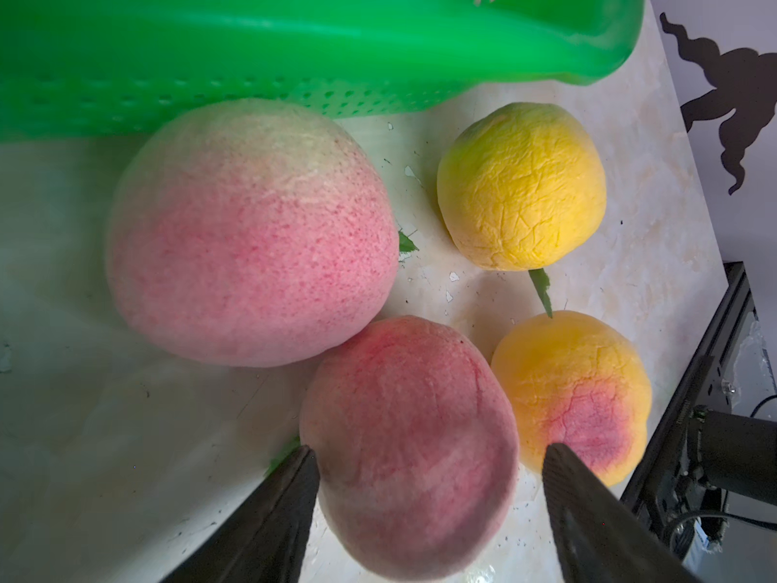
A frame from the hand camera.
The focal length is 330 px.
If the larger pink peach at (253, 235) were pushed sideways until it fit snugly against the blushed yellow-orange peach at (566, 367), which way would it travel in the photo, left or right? right
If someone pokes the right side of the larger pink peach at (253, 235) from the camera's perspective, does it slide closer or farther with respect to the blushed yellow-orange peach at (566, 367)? farther
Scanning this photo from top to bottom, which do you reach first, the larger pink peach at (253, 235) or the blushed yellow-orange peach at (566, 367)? the larger pink peach
